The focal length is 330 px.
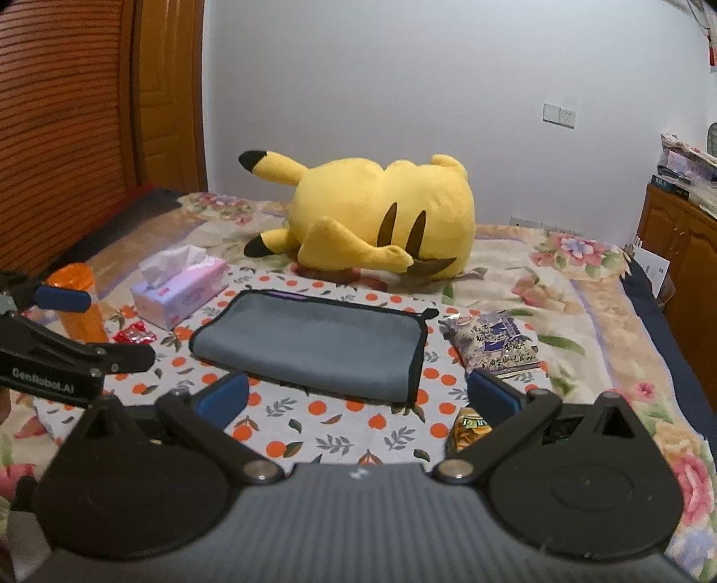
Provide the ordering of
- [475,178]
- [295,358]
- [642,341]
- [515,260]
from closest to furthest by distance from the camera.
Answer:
[295,358], [642,341], [515,260], [475,178]

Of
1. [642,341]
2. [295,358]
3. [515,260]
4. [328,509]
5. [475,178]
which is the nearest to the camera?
[328,509]

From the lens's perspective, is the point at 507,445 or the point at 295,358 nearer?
the point at 507,445

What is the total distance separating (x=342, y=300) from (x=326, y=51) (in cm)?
152.0

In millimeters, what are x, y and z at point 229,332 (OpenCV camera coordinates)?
(-183, 53, 439)

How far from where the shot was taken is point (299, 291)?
58.1 centimetres

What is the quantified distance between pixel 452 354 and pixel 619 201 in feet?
5.346

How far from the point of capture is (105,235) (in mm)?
696

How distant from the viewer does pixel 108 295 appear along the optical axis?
531 millimetres

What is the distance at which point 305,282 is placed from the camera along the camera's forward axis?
24.10 inches

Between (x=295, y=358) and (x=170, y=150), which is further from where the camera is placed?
(x=170, y=150)

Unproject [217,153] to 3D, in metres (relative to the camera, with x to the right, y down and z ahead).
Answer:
(-0.899, -0.889, 1.829)

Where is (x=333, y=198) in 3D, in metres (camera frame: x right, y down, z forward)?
(-0.052, -0.184, 0.624)

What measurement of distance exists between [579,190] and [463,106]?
73.5 cm

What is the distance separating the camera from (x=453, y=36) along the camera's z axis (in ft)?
3.934

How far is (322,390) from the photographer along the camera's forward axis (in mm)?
386

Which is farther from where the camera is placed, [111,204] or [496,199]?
[496,199]

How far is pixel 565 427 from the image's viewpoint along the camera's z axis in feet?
0.252

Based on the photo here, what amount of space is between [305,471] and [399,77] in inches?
68.29

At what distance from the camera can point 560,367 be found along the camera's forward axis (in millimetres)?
437

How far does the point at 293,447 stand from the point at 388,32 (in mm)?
1751

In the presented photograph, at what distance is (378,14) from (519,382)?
1727 millimetres

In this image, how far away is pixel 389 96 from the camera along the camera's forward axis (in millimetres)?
1443
